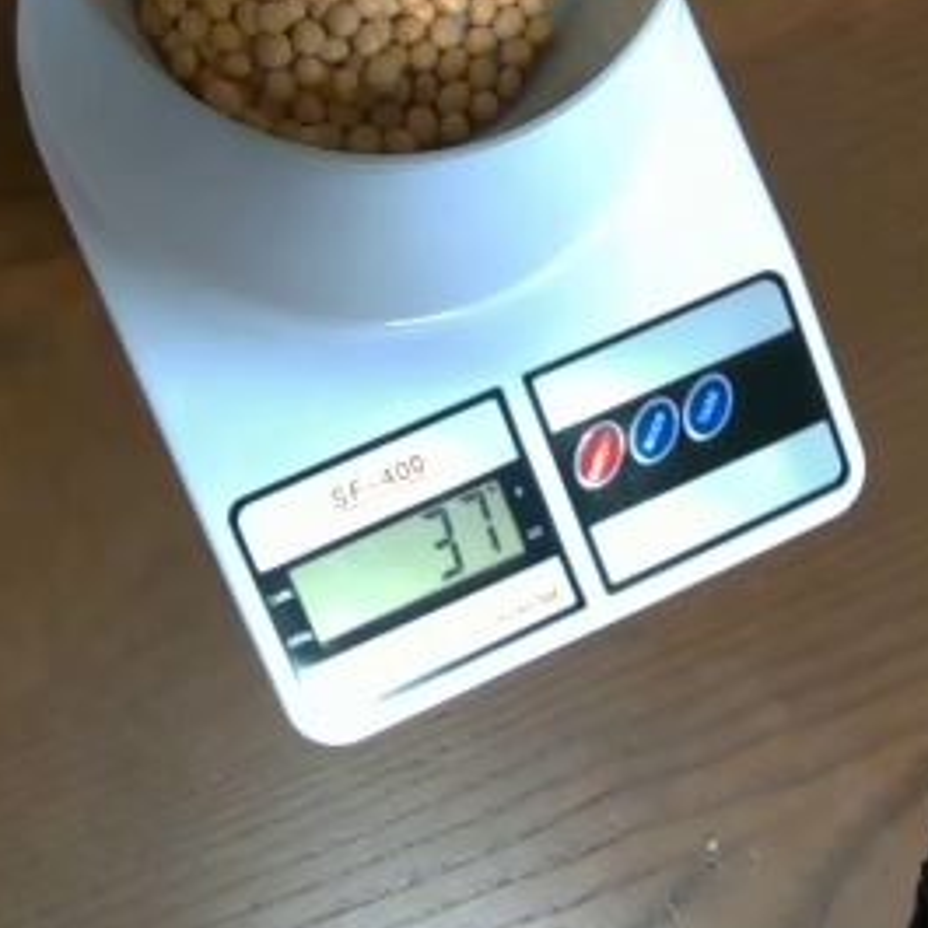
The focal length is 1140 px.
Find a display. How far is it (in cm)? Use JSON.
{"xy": [449, 541], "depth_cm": 25.9}
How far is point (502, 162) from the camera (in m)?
0.242
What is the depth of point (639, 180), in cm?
26.3
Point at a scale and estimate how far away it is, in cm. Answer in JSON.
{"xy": [481, 362], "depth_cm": 25.8}
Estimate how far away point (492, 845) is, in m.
0.276
